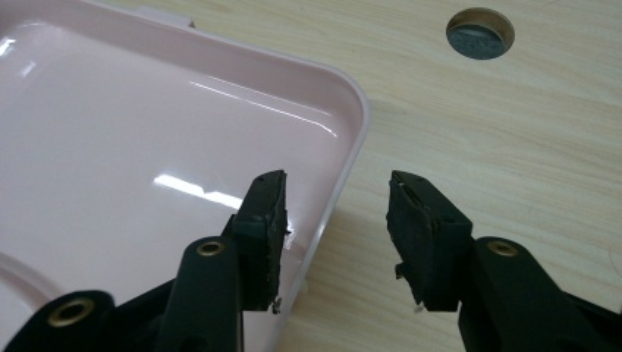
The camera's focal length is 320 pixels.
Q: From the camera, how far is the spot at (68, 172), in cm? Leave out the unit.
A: 14.5
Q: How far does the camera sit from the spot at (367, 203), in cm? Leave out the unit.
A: 21.5
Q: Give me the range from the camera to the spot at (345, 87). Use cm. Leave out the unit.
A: 13.0
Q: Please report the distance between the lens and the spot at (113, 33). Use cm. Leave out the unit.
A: 16.4
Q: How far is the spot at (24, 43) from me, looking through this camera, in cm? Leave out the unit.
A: 17.4
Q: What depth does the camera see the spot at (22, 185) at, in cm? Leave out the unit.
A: 14.4
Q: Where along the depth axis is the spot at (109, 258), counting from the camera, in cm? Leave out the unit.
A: 12.9
